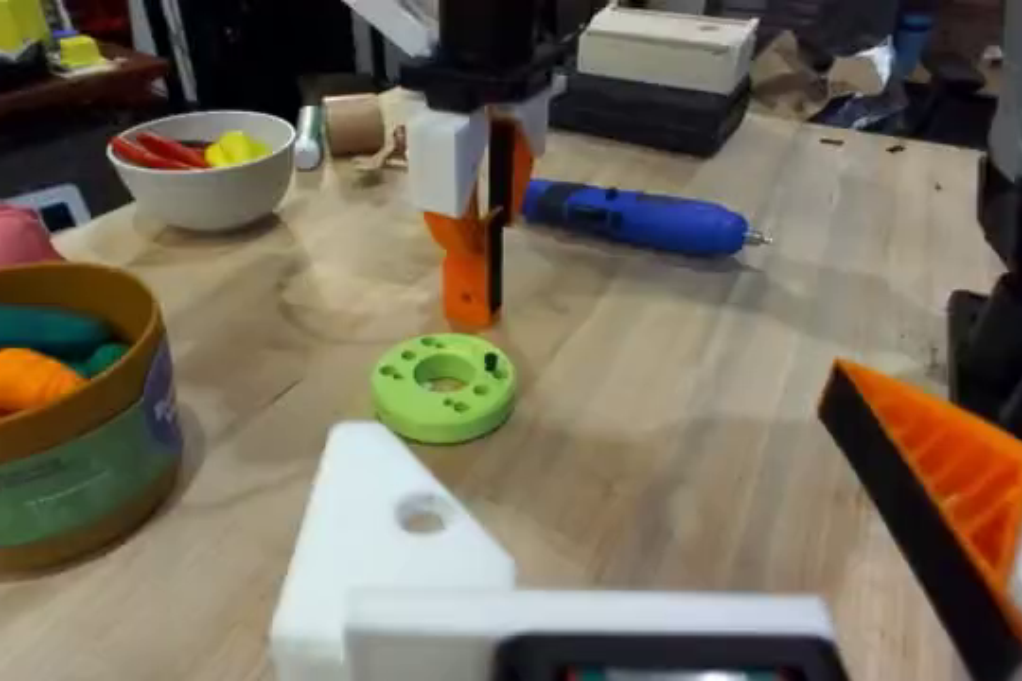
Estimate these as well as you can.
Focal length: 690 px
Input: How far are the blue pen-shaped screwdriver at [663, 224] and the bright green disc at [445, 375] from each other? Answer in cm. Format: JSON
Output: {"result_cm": 24.3}
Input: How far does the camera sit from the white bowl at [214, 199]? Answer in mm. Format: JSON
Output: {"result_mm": 559}
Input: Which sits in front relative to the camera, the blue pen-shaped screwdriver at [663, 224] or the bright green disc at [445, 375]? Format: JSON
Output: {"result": "bright green disc"}
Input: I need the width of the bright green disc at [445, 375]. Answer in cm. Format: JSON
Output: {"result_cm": 8.4}
